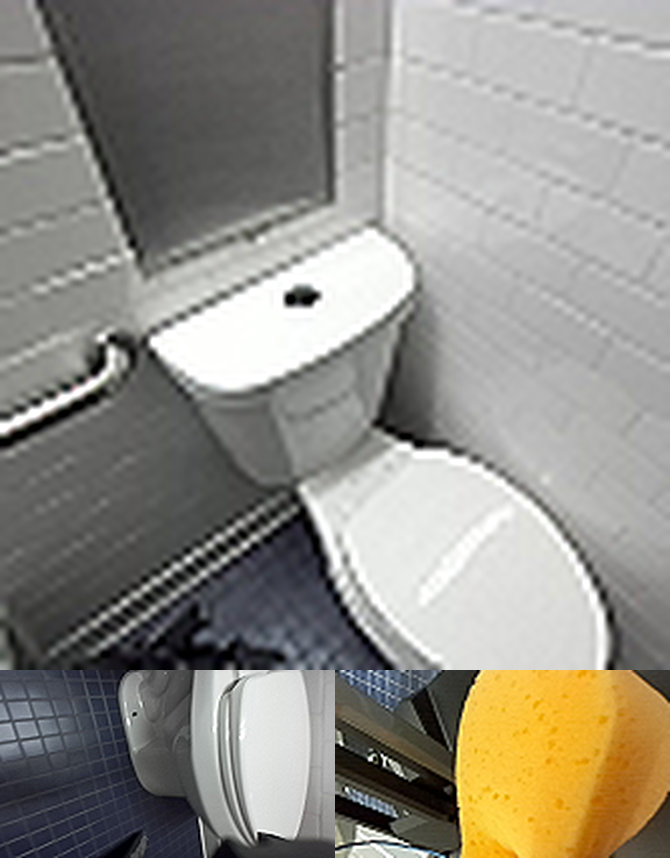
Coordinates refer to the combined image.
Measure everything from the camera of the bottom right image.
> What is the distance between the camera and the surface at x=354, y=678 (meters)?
0.925 meters
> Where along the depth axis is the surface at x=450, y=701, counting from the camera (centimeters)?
43.4 centimeters
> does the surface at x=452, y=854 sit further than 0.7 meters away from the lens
No
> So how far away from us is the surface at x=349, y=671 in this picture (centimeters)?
92.4 centimeters
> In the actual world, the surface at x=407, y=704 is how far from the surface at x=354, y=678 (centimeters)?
66.9 centimeters
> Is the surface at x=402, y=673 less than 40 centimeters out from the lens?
No
